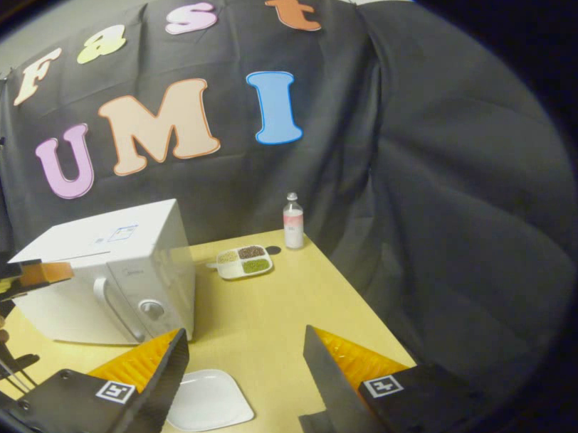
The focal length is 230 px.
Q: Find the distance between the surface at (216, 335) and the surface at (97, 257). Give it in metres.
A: 0.282
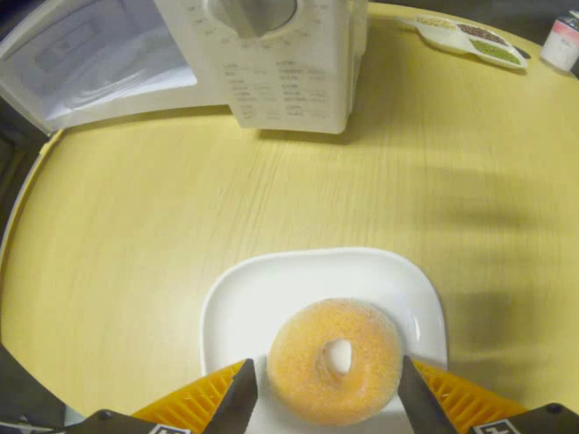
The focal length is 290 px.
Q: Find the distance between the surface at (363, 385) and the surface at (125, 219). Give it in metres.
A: 0.218
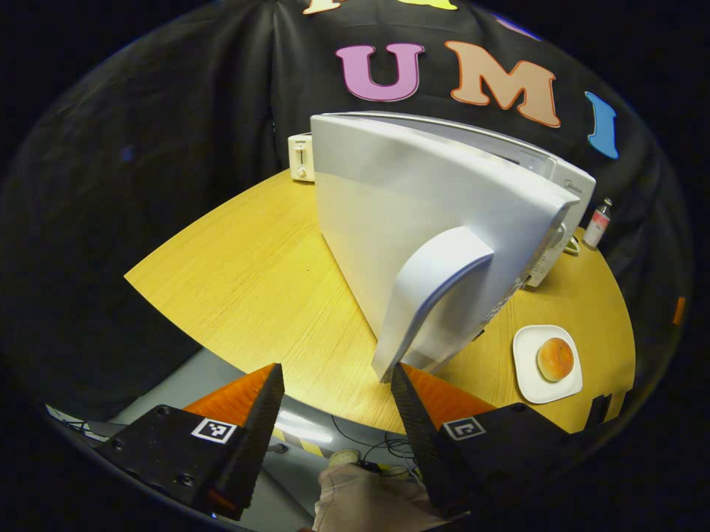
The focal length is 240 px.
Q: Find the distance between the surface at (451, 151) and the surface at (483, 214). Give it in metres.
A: 0.037
